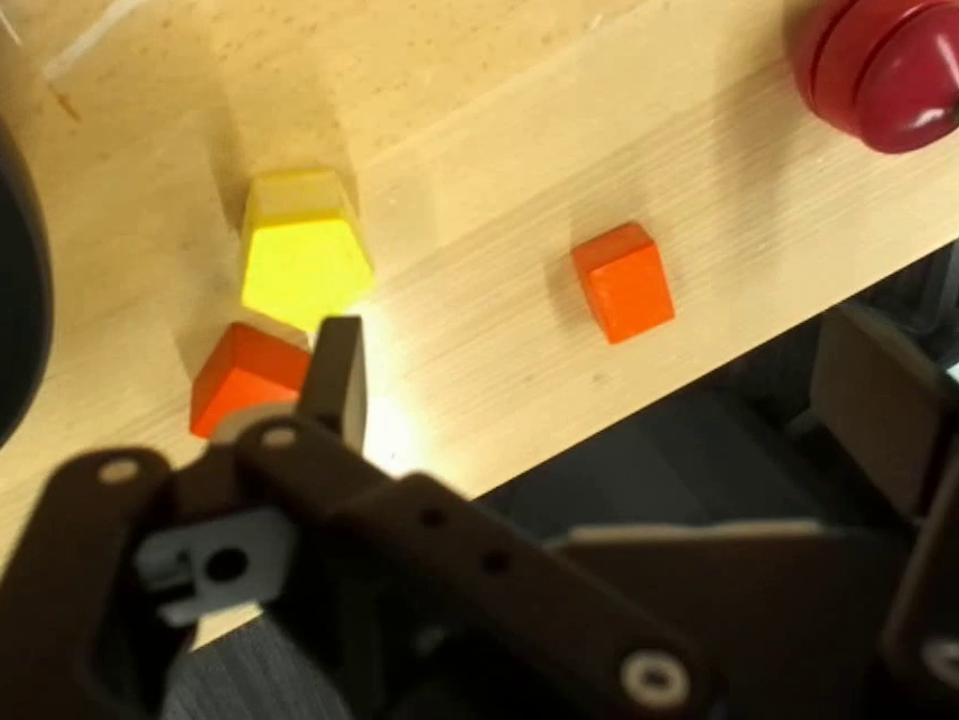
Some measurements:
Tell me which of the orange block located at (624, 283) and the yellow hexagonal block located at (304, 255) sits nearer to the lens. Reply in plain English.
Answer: Of the orange block located at (624, 283) and the yellow hexagonal block located at (304, 255), the one in front from the camera's view is the yellow hexagonal block.
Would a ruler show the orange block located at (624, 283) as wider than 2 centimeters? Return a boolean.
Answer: True
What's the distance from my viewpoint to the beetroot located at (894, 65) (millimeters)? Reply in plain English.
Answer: The distance between the lens and the beetroot located at (894, 65) is 254 millimeters.
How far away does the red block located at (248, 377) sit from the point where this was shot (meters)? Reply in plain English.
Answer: From where the picture was taken, the red block located at (248, 377) is about 0.289 meters away.
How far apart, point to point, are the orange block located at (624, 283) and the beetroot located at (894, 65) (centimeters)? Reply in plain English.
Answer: Taking depth into account, the orange block located at (624, 283) and the beetroot located at (894, 65) are 11.3 centimeters apart.
